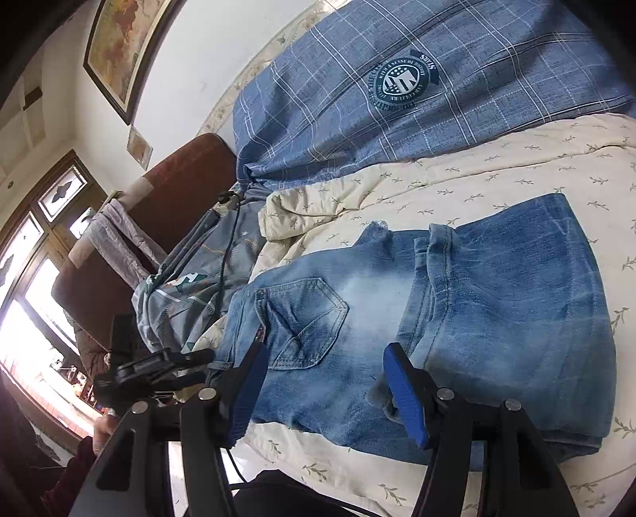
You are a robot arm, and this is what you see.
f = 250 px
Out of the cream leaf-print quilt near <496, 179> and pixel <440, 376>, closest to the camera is pixel <440, 376>.
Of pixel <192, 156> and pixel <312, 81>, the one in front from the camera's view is pixel <312, 81>.
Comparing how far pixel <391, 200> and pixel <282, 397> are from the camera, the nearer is pixel <282, 397>.
